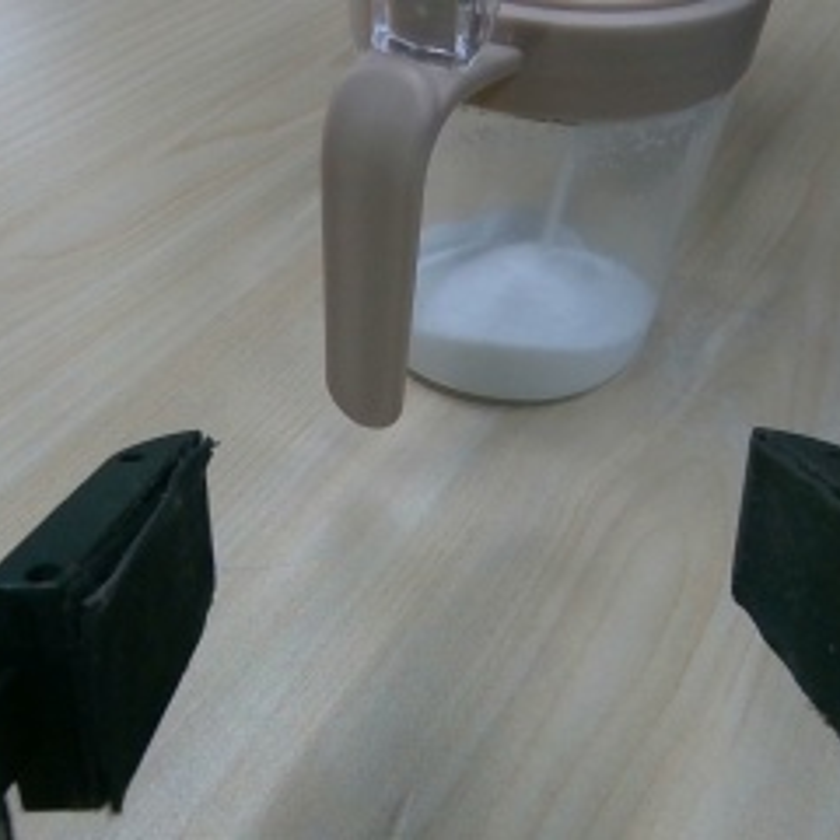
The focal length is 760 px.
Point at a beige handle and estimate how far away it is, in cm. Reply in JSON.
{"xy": [397, 96], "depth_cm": 11.2}
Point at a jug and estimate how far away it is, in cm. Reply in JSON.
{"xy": [502, 246], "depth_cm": 15.8}
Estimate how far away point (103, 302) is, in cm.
21.0
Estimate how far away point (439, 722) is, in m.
0.140
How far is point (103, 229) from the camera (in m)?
0.231
